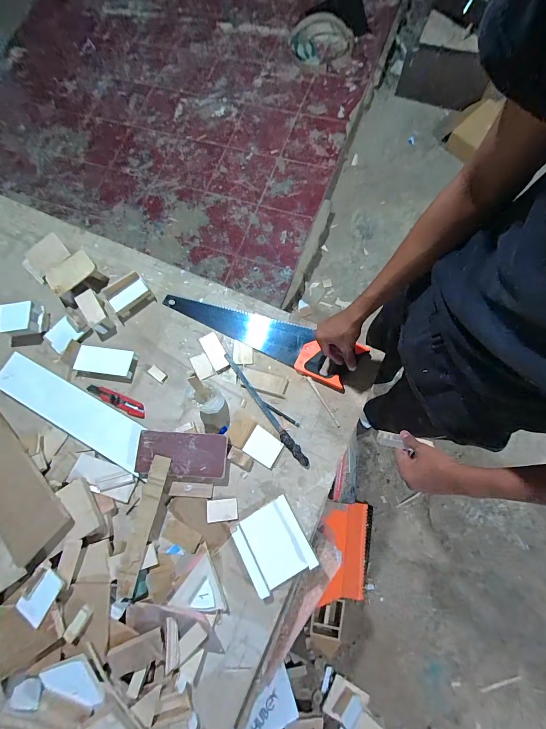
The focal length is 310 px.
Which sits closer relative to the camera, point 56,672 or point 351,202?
point 56,672

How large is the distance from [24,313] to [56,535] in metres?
0.524

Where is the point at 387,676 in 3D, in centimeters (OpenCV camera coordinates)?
(42.0, 114.7, 113.3)

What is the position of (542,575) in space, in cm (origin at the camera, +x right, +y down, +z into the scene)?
(101.0, 78.8, 115.3)

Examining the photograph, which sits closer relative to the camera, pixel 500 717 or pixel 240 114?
pixel 500 717

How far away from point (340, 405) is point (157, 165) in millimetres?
1657

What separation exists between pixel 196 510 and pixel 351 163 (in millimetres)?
1799

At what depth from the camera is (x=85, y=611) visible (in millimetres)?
582

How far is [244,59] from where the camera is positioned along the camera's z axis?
1785 mm

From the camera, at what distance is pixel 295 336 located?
2.458 feet

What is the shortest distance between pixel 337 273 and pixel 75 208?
140.0 cm

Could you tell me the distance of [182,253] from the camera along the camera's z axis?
1.500 metres

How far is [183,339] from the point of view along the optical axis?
2.570ft

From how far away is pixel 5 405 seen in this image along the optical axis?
747mm

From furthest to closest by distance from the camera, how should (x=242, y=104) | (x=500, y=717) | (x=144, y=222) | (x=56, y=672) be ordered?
(x=242, y=104)
(x=144, y=222)
(x=500, y=717)
(x=56, y=672)

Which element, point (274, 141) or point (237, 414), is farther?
point (274, 141)

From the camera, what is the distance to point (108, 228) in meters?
1.547

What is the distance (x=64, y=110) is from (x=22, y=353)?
5.724ft

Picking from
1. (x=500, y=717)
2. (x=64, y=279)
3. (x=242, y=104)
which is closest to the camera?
(x=64, y=279)

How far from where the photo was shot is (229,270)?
57.94 inches

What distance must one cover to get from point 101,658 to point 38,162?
2.214 metres

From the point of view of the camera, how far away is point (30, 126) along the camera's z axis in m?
1.737

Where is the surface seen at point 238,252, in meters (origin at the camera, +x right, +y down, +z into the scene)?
(-0.168, -0.544, 1.501)
